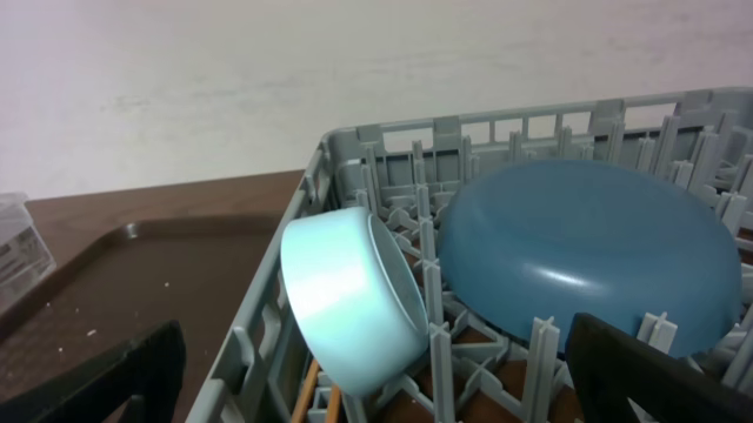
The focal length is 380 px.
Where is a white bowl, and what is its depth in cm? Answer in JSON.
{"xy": [357, 304], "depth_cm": 19.0}
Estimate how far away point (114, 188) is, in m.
0.66
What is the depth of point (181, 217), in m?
0.53
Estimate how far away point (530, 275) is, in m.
0.22
